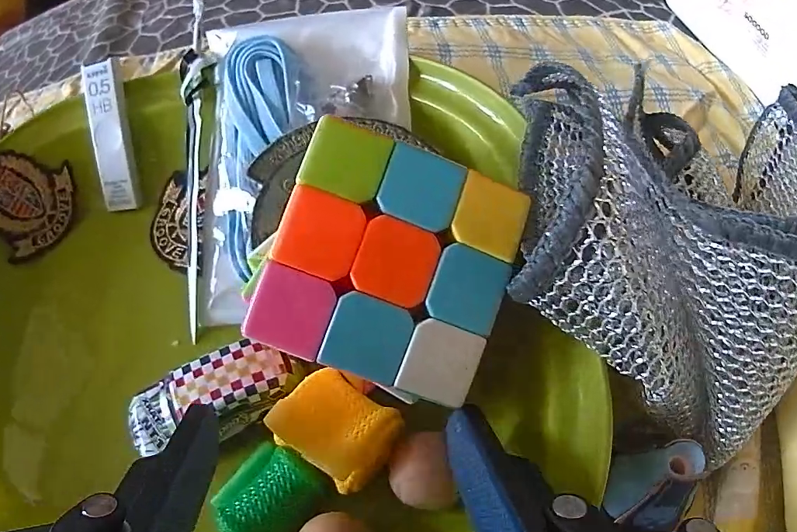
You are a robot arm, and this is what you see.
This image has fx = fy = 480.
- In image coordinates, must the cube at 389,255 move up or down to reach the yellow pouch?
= down
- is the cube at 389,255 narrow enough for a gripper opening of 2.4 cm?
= nope
